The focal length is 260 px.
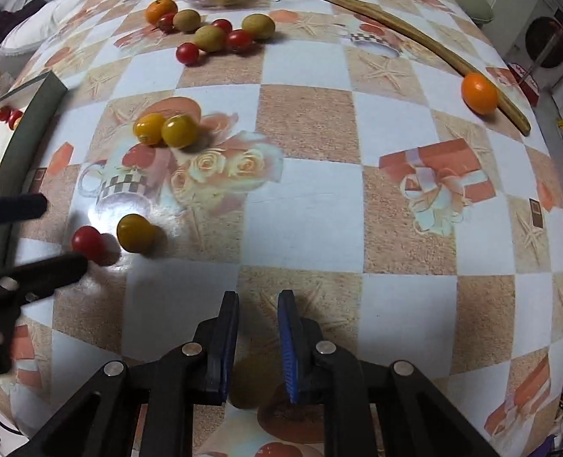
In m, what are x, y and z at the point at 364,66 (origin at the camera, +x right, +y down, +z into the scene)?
(0.071, -0.131, 0.173)

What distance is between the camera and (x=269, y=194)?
0.467 feet

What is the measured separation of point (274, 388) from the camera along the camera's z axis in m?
0.115

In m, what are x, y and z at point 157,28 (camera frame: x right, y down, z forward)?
(-0.128, -0.223, 0.195)

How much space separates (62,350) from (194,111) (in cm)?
19.3

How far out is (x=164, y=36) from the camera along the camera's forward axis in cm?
18.9

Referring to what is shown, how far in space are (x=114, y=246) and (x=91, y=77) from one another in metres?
0.197

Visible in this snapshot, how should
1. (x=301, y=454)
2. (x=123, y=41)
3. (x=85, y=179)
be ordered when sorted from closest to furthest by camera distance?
(x=301, y=454) → (x=85, y=179) → (x=123, y=41)

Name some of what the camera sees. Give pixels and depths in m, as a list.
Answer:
- small fruit [248,389]: 0.114 m

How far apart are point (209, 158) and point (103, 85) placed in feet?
0.502

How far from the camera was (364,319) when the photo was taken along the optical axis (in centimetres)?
12.6

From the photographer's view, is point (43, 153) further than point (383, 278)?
Yes

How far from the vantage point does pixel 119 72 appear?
0.577ft

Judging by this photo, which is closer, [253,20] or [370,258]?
[370,258]

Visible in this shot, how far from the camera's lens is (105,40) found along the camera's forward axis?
19.8cm

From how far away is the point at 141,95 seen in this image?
0.165m

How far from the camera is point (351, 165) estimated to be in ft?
0.484

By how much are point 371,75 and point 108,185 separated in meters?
0.211
